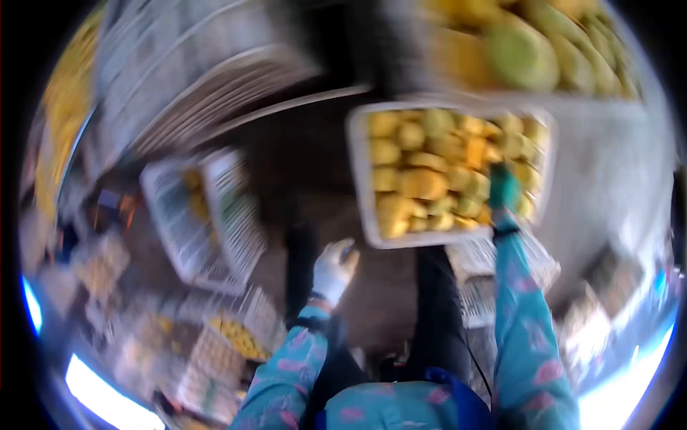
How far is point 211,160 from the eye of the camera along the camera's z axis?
1.745 ft

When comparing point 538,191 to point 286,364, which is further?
point 538,191

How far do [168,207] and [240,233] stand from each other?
1.169 feet

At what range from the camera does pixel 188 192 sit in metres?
0.717

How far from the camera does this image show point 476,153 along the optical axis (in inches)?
17.00

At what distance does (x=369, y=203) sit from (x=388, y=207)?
4.7cm

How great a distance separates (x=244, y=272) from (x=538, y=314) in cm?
88.8

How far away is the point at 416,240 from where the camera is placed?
58.0 cm

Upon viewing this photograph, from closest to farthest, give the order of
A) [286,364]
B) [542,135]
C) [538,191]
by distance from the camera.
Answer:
[286,364] → [542,135] → [538,191]

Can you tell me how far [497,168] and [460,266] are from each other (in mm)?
396

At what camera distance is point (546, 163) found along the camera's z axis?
16.11 inches

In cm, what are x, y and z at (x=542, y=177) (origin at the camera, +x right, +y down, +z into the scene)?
(52.9, -12.2, 43.6)

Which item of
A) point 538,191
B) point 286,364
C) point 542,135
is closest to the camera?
point 286,364

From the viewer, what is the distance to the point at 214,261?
845 millimetres

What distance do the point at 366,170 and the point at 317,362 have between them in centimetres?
40.0

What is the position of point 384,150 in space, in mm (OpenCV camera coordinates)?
(65, -149, 449)

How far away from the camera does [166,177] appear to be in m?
0.603

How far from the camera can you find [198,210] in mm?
782

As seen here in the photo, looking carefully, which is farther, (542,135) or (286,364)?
(542,135)

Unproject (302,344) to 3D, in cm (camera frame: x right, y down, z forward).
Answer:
(-9.0, 21.7, 33.5)

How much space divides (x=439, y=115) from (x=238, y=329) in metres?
1.255

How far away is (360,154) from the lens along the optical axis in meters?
0.452
